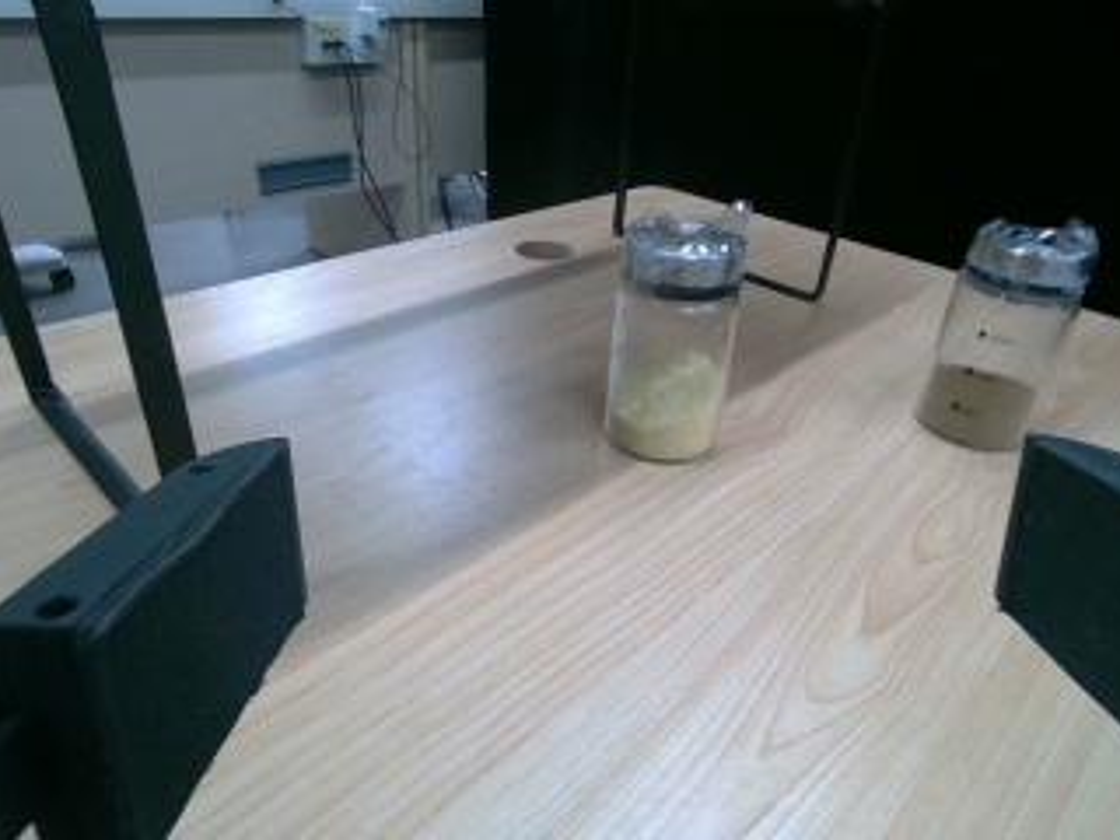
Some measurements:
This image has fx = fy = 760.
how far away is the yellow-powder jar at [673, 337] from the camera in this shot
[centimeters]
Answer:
38.4 cm
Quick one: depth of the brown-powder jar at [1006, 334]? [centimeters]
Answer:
42.4 cm
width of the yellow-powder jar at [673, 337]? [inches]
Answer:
2.5 in
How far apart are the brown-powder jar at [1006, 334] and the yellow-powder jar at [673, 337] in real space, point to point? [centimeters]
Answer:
19.6 cm
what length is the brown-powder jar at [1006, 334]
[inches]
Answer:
5.1 in
